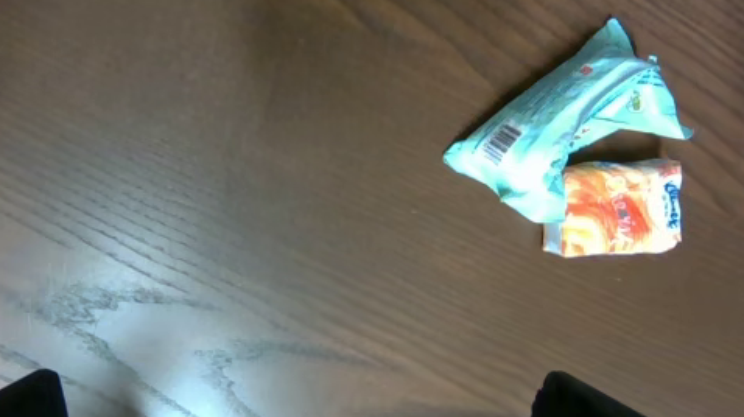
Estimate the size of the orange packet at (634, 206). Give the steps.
Physical size ≈ 6.6 cm
Edges: (567, 209), (679, 205)
Size in the image = √((679 - 567)² + (209 - 205)²) = 112 px
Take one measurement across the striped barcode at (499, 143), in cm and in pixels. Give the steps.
Physical size ≈ 2.3 cm
Edges: (488, 158), (513, 125)
Size in the image = √((513 - 488)² + (158 - 125)²) = 41 px
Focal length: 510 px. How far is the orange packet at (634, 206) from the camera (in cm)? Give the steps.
Distance = focal length · physical size / size in the image = 510 · 6.6 / 112 = 30.1 cm
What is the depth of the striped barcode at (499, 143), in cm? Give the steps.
Distance = focal length · physical size / size in the image = 510 · 2.3 / 41 = 28.6 cm
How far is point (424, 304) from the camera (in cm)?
31.8
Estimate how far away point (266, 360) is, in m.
0.312
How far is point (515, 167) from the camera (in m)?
0.273
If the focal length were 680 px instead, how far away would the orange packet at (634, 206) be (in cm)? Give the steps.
Distance = focal length · physical size / size in the image = 680 · 6.6 / 112 = 40.1 cm
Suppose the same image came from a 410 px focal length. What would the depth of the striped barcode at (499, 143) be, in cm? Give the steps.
Distance = focal length · physical size / size in the image = 410 · 2.3 / 41 = 23.0 cm
